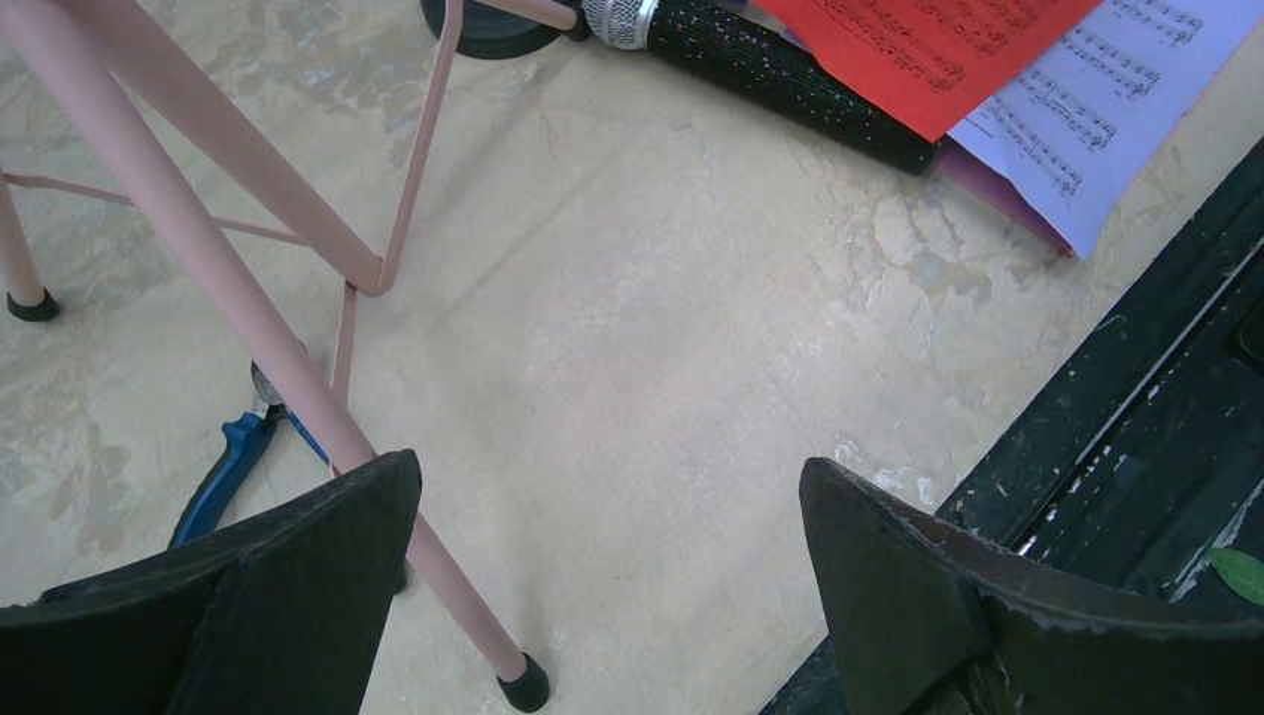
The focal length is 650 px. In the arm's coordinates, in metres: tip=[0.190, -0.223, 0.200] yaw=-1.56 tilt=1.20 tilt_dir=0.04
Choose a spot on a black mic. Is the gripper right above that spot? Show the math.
Black mic: at (713, 43)
Going straight down, the gripper lands at: (648, 539)
Offset right in the picture ≈ 0.041 m
Offset up in the picture ≈ 0.277 m
Picture right, in the arm's axes = (cos(yaw), sin(yaw)) = (cos(-1.56), sin(-1.56)) = (0.011, -1.000)
Picture up, in the arm's axes = (-sin(yaw), cos(yaw)) = (1.000, 0.011)
Move = offset right · picture right + offset up · picture up = 0.041 · (0.011, -1.000) + 0.277 · (1.000, 0.011) = (0.277, -0.038) m
Target = tip + move = (0.190, -0.223) + (0.277, -0.038) = (0.467, -0.261) m
Distance to move = √(0.277² + (-0.038)²) = 0.280 m
Lined up (within 0.02 m)? 0.280 ≥ 0.02, so no
